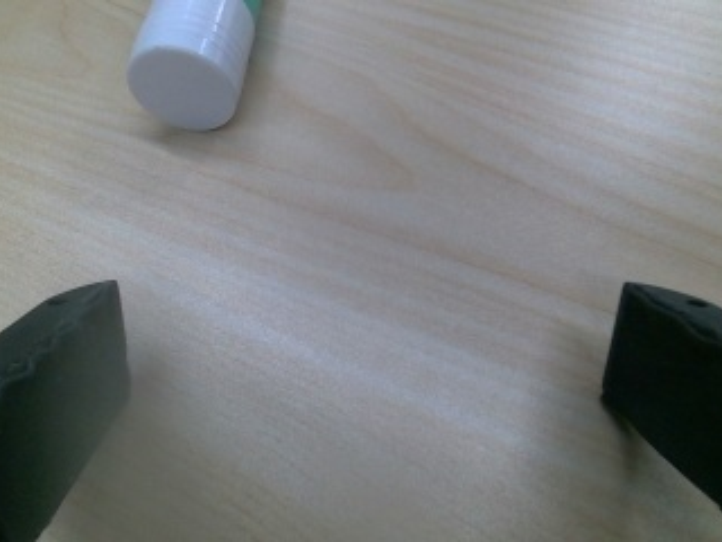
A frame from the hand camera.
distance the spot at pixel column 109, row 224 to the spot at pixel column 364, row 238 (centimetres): 5.9
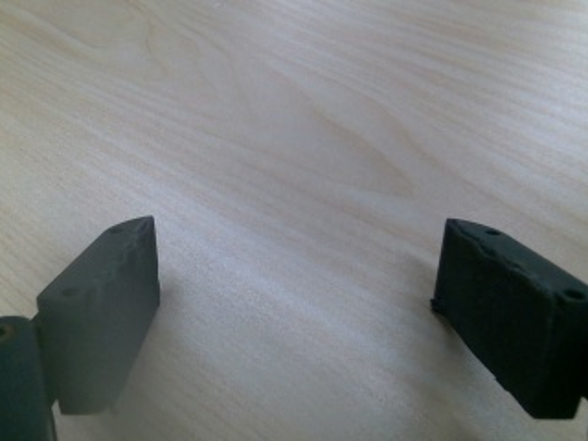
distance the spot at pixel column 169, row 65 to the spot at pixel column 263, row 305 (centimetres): 9.9
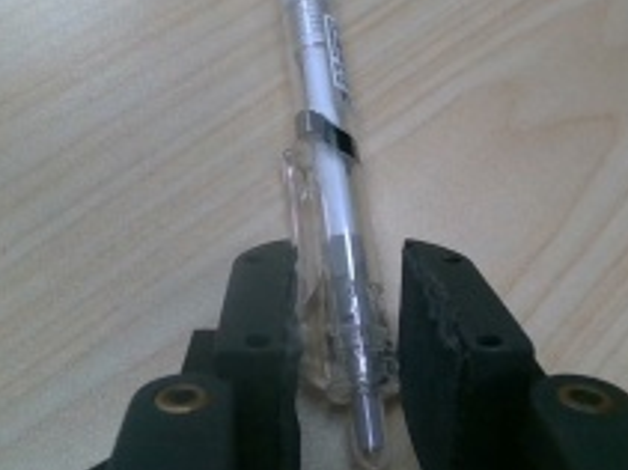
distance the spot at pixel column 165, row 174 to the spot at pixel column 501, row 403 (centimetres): 8.3
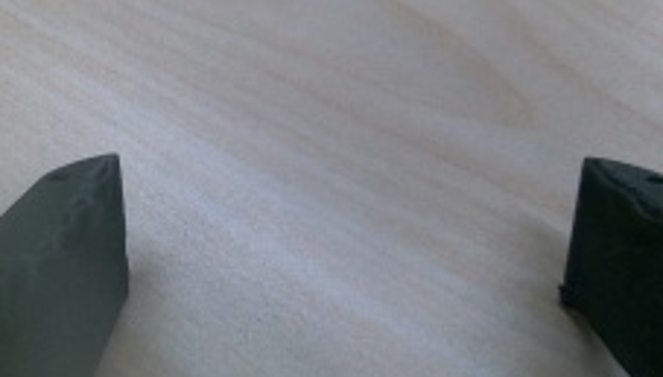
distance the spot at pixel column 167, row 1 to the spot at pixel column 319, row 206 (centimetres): 5.8
